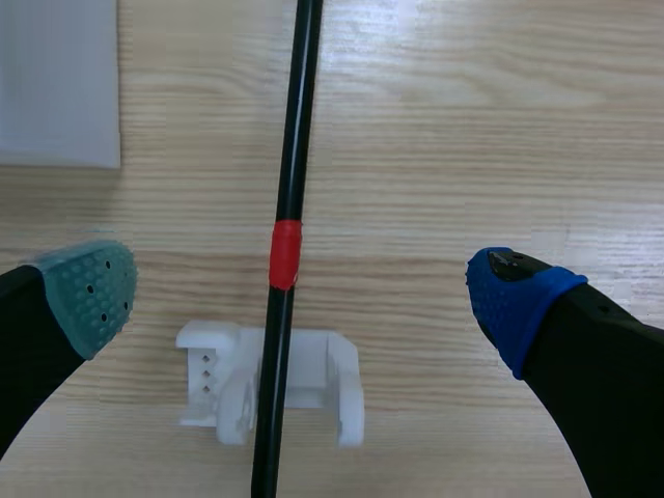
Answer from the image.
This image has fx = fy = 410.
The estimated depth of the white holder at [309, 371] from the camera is 0.20 m.
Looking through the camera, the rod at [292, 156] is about 0.18 m away.
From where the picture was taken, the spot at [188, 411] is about 0.21 m away.
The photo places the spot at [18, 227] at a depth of 0.21 m.
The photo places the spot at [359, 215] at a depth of 0.21 m.
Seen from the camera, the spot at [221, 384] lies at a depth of 0.20 m.
